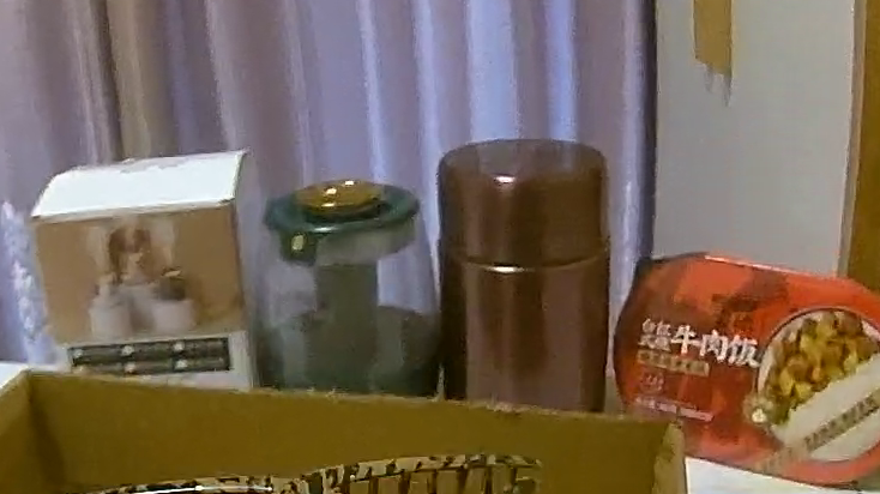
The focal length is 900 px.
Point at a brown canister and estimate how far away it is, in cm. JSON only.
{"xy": [520, 205], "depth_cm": 52.0}
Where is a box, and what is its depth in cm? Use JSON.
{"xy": [140, 244], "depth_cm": 54.7}
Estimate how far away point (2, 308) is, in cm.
171.7
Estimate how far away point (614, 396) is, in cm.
58.0
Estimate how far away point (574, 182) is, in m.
0.51
